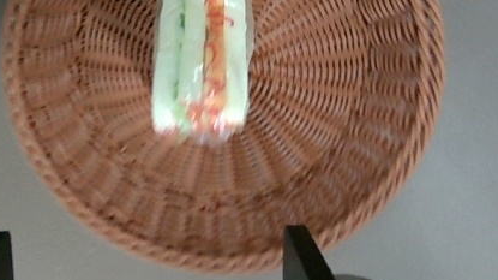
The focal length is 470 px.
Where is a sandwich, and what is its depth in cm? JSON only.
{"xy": [202, 30], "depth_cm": 26.5}
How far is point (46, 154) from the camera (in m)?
0.326
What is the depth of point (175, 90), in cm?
25.4
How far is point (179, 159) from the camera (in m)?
0.368
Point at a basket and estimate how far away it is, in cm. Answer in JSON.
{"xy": [334, 19], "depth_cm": 34.2}
